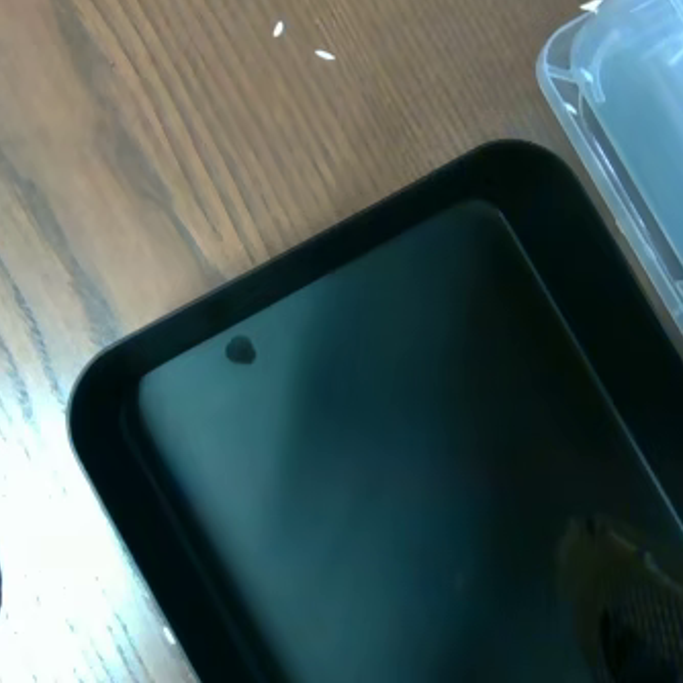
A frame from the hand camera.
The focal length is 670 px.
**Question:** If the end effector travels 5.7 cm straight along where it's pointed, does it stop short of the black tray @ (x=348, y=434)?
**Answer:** Yep.

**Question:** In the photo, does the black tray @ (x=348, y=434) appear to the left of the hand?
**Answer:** Nope.

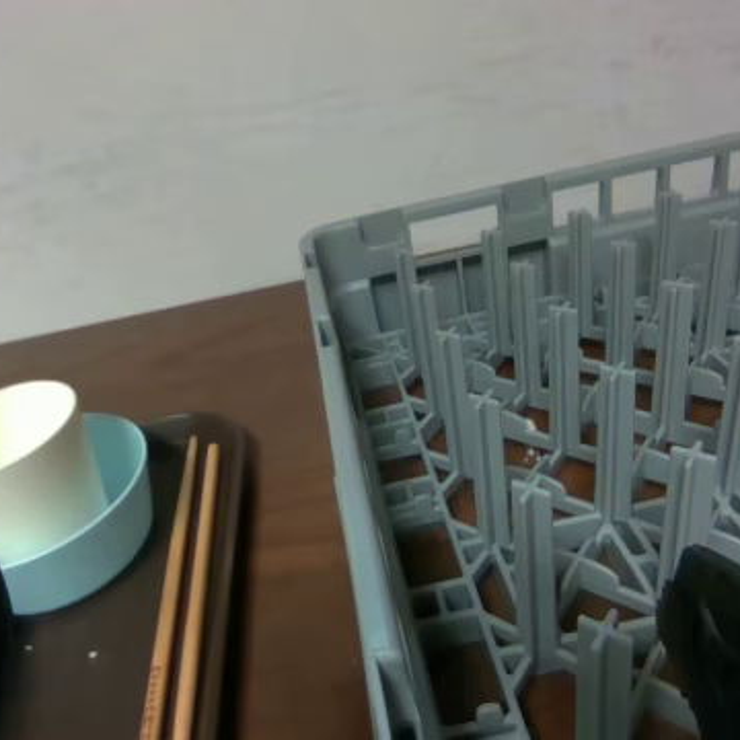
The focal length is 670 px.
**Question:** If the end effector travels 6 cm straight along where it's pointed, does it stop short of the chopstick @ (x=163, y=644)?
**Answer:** Yep.

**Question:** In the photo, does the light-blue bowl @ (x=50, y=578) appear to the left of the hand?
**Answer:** Yep.

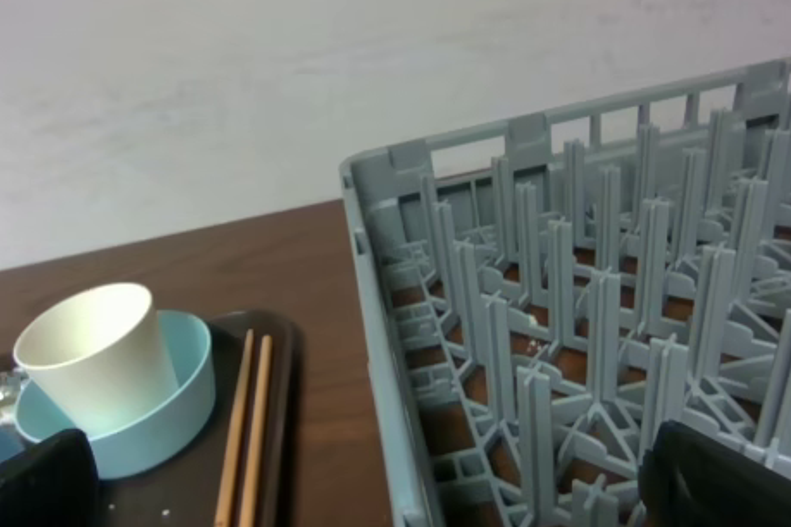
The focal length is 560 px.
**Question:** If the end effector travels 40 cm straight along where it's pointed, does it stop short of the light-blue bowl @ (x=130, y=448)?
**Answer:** Nope.

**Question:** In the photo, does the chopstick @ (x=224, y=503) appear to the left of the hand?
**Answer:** Yep.

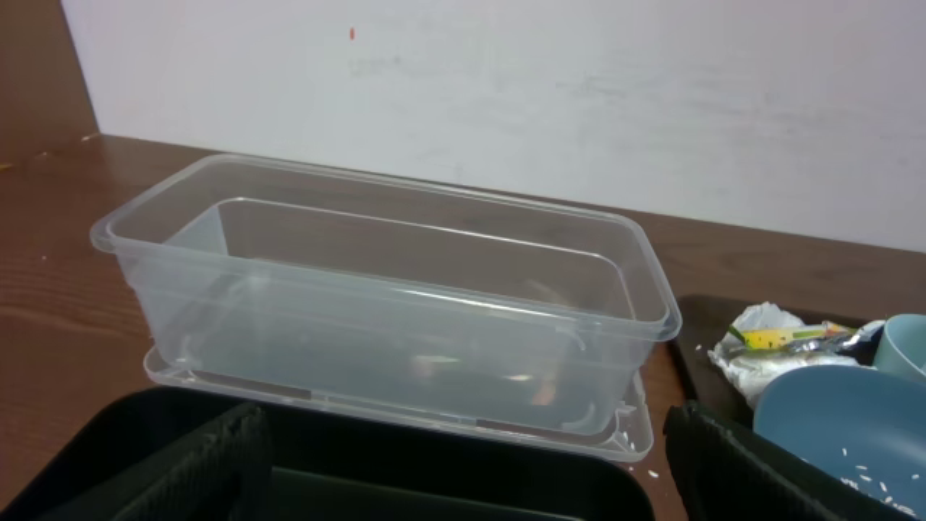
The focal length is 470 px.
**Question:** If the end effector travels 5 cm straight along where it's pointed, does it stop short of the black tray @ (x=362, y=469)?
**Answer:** Yep.

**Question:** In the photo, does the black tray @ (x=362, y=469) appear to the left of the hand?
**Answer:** Yep.

